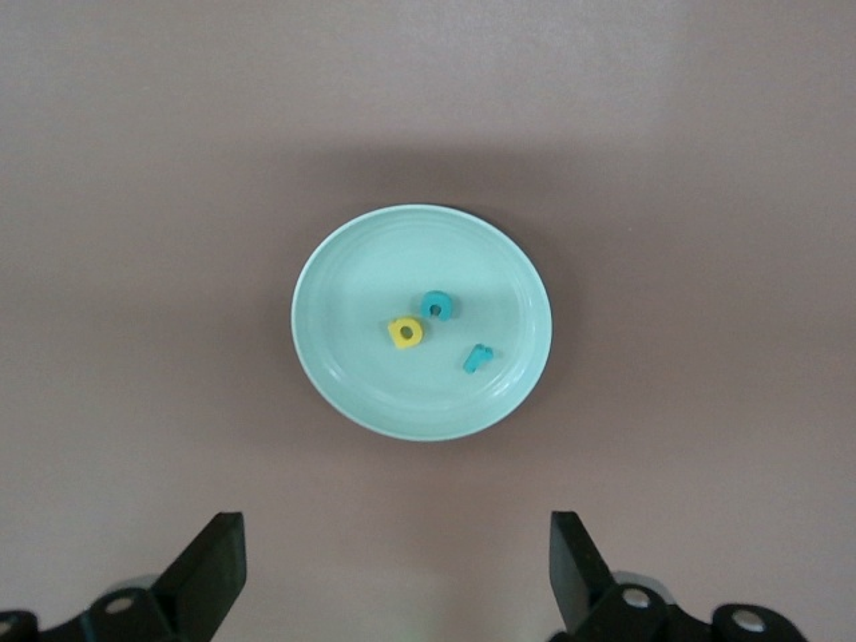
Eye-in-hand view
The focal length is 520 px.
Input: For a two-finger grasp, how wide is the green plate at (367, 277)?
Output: 0.194 m
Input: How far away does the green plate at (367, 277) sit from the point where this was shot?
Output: 0.396 m
